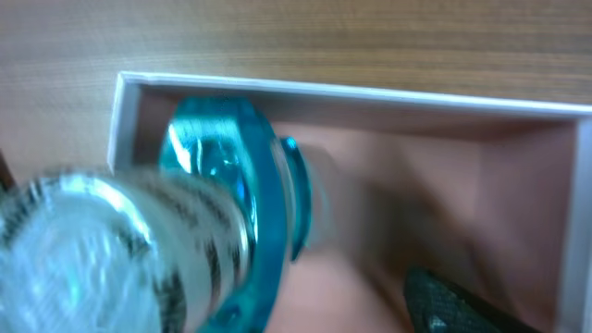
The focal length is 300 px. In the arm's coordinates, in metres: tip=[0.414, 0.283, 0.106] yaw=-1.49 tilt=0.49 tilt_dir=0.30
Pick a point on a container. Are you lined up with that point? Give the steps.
Container: at (453, 174)
Going straight down, the gripper lands at: (292, 275)
Error right in the picture ≈ 0.093 m
Error up in the picture ≈ 0.035 m
Picture right, in the arm's axes = (cos(yaw), sin(yaw)) = (cos(-1.49), sin(-1.49)) = (0.081, -0.997)
Picture up, in the arm's axes = (-sin(yaw), cos(yaw)) = (0.997, 0.081)
Move = error right · picture right + error up · picture up = 0.093 · (0.081, -0.997) + 0.035 · (0.997, 0.081) = (0.042, -0.090) m
New position = tip + move = (0.414, 0.283) + (0.042, -0.090) = (0.456, 0.193) m
Length of the move = √(0.042² + (-0.090)²) = 0.099 m
Lined up (within 0.02 m)? 0.099 ≥ 0.02, so no
